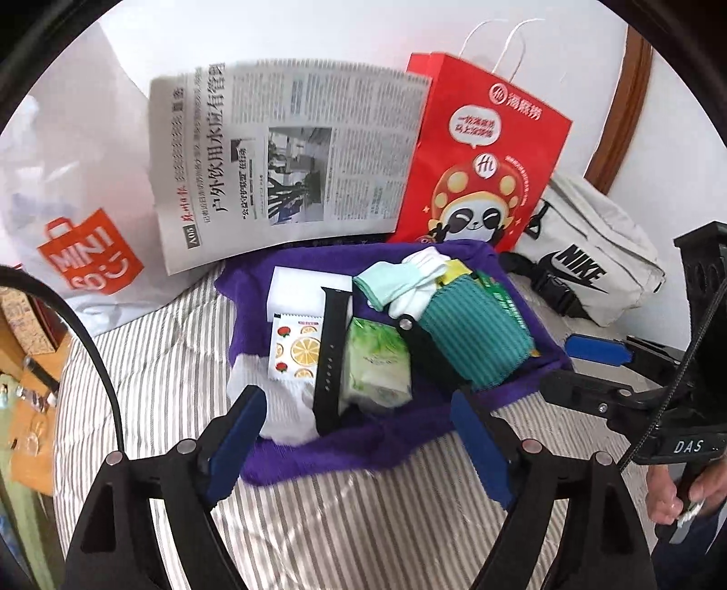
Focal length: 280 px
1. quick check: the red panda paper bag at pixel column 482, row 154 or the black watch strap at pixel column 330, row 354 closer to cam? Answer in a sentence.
I'd say the black watch strap.
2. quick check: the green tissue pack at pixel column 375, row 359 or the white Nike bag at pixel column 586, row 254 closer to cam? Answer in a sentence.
I'd say the green tissue pack.
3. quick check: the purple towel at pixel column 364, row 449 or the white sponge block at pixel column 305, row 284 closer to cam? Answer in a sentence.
I'd say the purple towel.
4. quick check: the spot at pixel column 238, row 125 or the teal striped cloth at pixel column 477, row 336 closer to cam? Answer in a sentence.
I'd say the spot at pixel column 238, row 125.
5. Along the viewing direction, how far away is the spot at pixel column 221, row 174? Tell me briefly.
About 216 mm.
